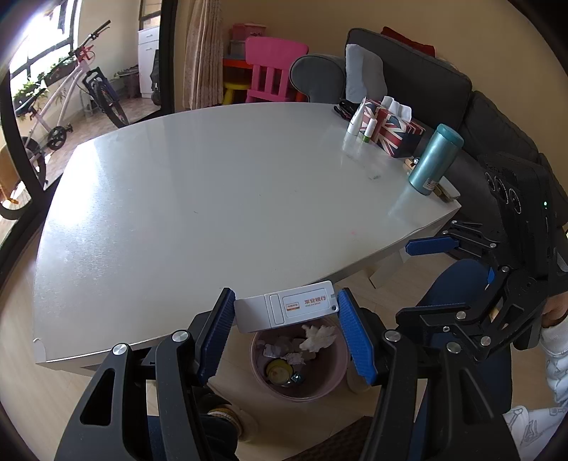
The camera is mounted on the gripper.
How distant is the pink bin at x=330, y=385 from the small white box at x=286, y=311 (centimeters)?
39.1 cm
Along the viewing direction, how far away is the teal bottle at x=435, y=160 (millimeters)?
347 mm
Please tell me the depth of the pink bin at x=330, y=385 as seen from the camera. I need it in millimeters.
383 mm
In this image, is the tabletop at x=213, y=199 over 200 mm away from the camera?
yes
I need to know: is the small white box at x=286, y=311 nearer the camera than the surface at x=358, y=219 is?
yes
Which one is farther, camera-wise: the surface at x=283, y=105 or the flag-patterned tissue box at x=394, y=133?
the surface at x=283, y=105
